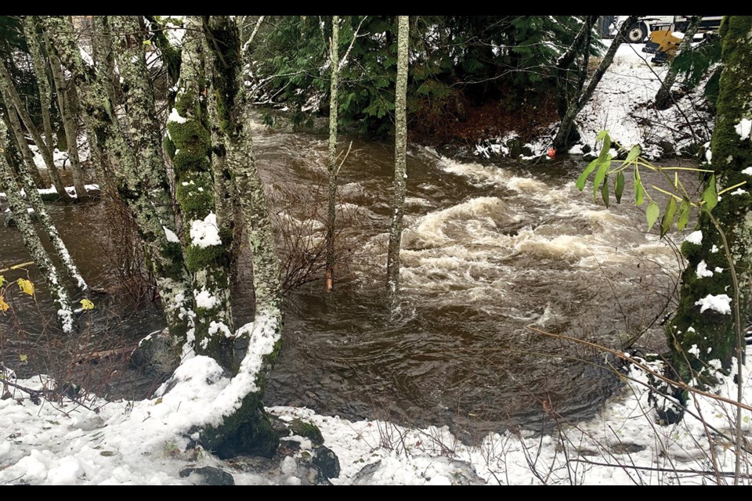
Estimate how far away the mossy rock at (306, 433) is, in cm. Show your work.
Endpoints: (288, 423), (324, 440)
True span ≈ 42.2 cm
Span in the image = √((324 - 288)² + (440 - 423)²) = 40 px
Focal length ≈ 470 px
Distance from the camera = focal length · true span / span in the image = 470 · 42.2 / 40 = 495.9 cm
